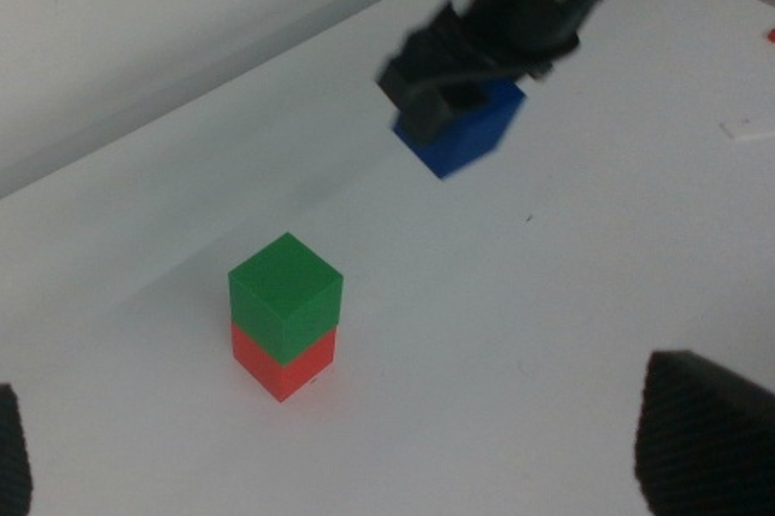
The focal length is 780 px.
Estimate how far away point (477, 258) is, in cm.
59.4
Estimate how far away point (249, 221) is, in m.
0.622
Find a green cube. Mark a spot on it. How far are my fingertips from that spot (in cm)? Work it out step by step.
Where the fingertips would meet: pixel (329, 426), depth: about 11.9 cm
Green cube: pixel (289, 289), depth: about 44.8 cm
Forward = object depth - fingertip depth = 44.8 - 11.9 = 32.9 cm
Right of the fingertips: about -1.3 cm
Down from the fingertips: about 0.0 cm
Straight-line distance = sqrt(forward^2 + right^2 + down^2) = sqrt(32.9^2 + (-1.3)^2 + 0.0^2) = 32.9 cm
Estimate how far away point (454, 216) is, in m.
0.622
